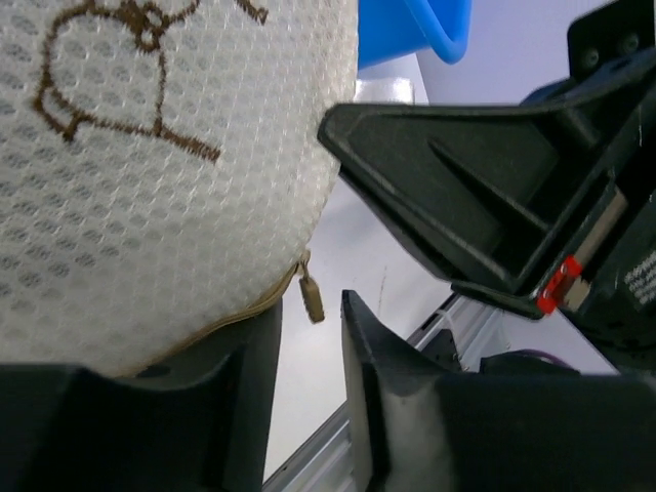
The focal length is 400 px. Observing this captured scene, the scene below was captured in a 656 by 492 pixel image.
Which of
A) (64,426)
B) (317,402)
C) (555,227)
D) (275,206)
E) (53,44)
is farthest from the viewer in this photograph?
(317,402)

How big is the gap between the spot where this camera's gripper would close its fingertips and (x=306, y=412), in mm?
203

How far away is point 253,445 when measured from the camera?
0.303 feet

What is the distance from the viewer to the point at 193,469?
0.197 ft

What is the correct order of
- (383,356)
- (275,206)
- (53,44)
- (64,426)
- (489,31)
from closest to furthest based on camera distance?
(64,426) → (53,44) → (383,356) → (275,206) → (489,31)

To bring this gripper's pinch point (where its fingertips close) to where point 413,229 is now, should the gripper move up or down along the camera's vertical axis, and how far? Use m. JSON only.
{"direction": "up", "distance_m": 0.024}

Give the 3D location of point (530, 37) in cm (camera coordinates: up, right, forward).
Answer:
(27.0, 26.1, 50.7)

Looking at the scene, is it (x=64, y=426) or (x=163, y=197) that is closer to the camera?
(x=64, y=426)

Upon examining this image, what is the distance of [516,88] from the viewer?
53.5 cm

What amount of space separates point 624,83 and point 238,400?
0.506ft

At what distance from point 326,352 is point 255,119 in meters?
0.273

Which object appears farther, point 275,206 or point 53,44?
point 275,206

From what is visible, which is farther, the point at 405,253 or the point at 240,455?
the point at 405,253

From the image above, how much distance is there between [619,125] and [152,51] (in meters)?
0.141

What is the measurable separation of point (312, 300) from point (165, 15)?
92mm

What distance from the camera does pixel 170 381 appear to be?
0.066m

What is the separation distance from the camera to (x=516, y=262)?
0.128 metres

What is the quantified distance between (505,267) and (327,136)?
0.231 ft

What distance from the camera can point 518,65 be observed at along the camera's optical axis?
0.525 m

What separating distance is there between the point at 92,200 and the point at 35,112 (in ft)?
0.053

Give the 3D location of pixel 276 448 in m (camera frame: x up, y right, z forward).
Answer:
(-0.146, -0.037, 0.292)

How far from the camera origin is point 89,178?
0.232 ft

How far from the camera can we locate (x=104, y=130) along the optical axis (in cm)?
7.1

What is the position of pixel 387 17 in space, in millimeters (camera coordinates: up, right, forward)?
(173, 46, 299)

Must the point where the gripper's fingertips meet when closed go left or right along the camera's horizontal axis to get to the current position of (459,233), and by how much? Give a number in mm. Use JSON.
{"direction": "right", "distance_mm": 50}

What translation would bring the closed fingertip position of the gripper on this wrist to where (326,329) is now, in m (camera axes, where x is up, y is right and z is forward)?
(-0.052, 0.006, 0.198)

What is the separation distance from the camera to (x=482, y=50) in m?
0.545
